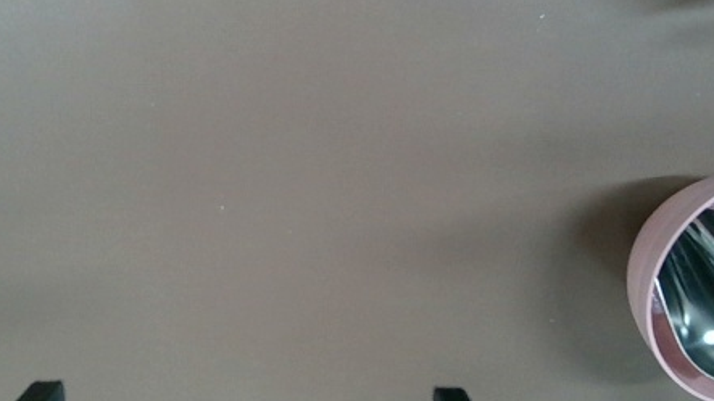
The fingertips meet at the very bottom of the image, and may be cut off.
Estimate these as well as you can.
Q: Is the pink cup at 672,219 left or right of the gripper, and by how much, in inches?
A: Right by 12.0 inches
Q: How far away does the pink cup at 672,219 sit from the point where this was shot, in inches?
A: About 18.8 inches
